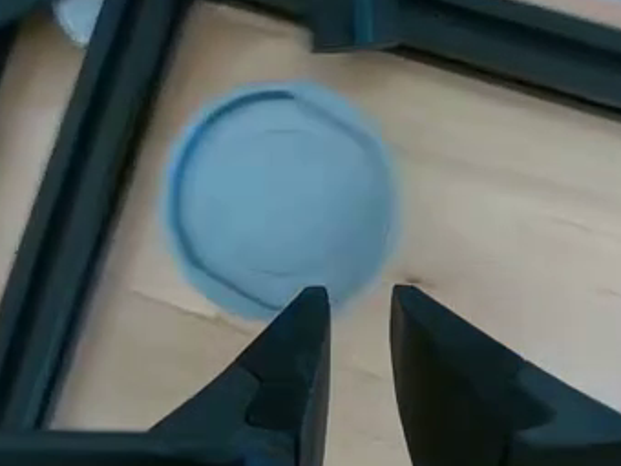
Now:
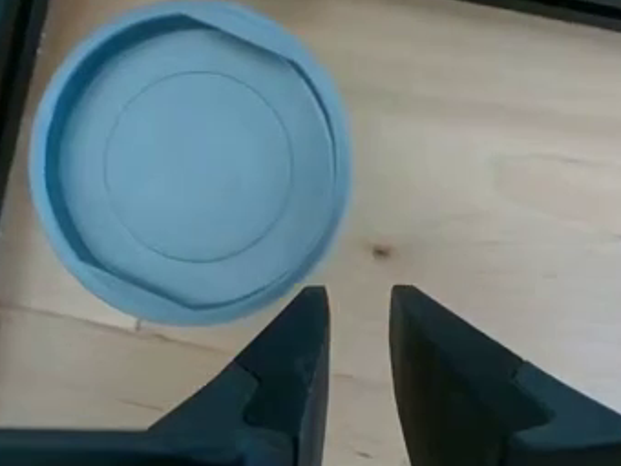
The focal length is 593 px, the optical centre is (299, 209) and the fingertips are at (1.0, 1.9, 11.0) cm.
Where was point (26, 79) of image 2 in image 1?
[153, 113]
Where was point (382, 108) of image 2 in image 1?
[431, 167]
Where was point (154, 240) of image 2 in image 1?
[243, 255]
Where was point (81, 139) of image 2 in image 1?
[198, 173]
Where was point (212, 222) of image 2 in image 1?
[288, 247]
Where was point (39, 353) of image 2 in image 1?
[141, 330]
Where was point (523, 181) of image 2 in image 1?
[539, 238]
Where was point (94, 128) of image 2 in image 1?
[208, 166]
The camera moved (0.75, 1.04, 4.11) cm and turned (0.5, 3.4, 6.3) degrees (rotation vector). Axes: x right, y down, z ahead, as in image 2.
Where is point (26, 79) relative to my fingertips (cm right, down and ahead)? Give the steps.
Match in image 1: (153, 113)
Lens distortion: small
Corrected for the turn = (153, 113) rotated by (-0.5, -3.4, -6.3) degrees = (106, 136)
Shift in x = 106 - 26 = 80 px
Pixels from centre = 106 - 299 = -193 px
Depth = (focal length * move right - pixels from centre * move ahead) / shift = (593 * 0.75 - (-193) * 4.11) / 80 = (444.75 - (-793.23)) / 80 = 1237.98 / 80 = 15.5 cm
Right of the camera = (x - centre x) * depth / focal length = (26 - 299) * 15.5 / 593 = -7.1 cm
Down from the camera = (y - centre y) * depth / focal length = (79 - 209) * 15.5 / 593 = -3.4 cm
From the fingertips = (right, down, depth) - fingertips = (-7.1, -3.4, 15.5) - (1.0, 1.9, 11.0) = (-8.1, -5.3, 4.5) cm
Between the fingers? no
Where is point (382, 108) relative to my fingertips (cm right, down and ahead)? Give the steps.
Match in image 1: (431, 167)
Lens distortion: small
Corrected for the turn = (431, 167) rotated by (-0.5, -3.4, -6.3) degrees = (389, 160)
Shift in y = 160 - 108 = 52 px
Pixels from centre = 160 - 209 = -49 px
Depth = (focal length * move down - pixels from centre * move ahead) / shift = (593 * 1.04 - (-49) * 4.11) / 52 = (616.72 - (-201.39)) / 52 = 818.11 / 52 = 15.7 cm
Right of the camera = (x - centre x) * depth / focal length = (382 - 299) * 15.7 / 593 = 2.2 cm
Down from the camera = (y - centre y) * depth / focal length = (108 - 209) * 15.7 / 593 = -2.7 cm
From the fingertips = (right, down, depth) - fingertips = (2.2, -2.7, 15.7) - (1.0, 1.9, 11.0) = (1.2, -4.6, 4.7) cm
Between the fingers? no
